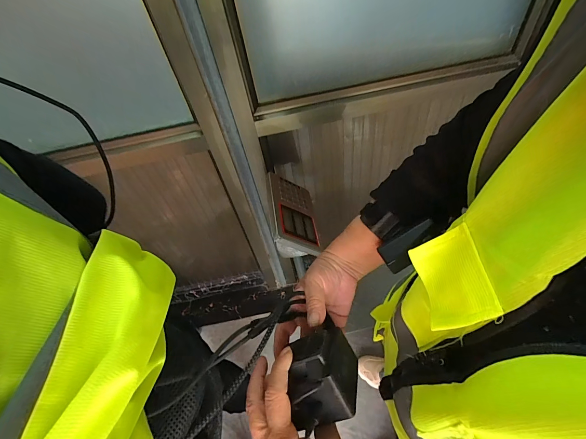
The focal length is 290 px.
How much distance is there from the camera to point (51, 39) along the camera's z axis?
593 millimetres

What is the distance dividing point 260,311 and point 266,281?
13.7cm

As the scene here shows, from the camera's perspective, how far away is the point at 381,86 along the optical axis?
0.74 meters

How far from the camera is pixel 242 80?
2.225 feet

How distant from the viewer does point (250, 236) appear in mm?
1122

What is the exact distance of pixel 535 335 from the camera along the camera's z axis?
0.17 meters

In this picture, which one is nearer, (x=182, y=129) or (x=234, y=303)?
(x=182, y=129)

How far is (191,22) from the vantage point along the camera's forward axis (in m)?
0.54

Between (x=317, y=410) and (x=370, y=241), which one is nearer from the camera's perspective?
(x=317, y=410)

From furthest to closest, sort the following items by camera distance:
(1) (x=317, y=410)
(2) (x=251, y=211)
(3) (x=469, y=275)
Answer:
(2) (x=251, y=211) > (1) (x=317, y=410) > (3) (x=469, y=275)

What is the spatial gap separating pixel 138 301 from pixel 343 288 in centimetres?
23.7

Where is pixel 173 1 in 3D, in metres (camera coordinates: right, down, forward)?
(-0.208, -0.380, 0.509)

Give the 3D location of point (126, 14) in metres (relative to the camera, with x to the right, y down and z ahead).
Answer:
(-0.315, -0.388, 0.553)

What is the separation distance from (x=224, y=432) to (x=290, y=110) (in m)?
1.10

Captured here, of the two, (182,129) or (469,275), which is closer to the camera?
(469,275)

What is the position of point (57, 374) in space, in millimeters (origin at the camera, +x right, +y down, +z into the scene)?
(-141, 93, 175)

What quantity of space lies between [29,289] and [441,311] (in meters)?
0.28

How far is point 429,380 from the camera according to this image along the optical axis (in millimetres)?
240

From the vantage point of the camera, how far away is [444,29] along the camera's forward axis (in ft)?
2.83

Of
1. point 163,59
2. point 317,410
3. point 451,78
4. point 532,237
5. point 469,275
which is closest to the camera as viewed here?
point 532,237

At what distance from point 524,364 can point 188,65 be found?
68.9 cm

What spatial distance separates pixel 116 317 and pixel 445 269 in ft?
0.82

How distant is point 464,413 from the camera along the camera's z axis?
0.592 ft
